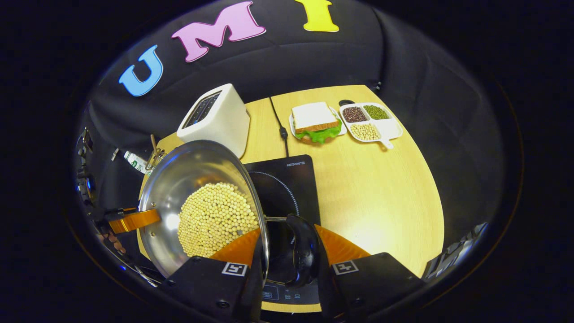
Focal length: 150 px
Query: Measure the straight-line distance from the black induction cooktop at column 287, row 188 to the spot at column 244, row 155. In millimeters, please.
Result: It's about 196 mm.
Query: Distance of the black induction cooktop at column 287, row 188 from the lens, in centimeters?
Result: Maybe 25.6 cm.
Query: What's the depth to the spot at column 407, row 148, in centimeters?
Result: Close to 28.6 cm.
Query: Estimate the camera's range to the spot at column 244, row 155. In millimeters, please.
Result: 393 mm or so.
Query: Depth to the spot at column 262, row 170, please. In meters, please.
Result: Looks like 0.290 m.
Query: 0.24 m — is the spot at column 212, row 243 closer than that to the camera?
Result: yes
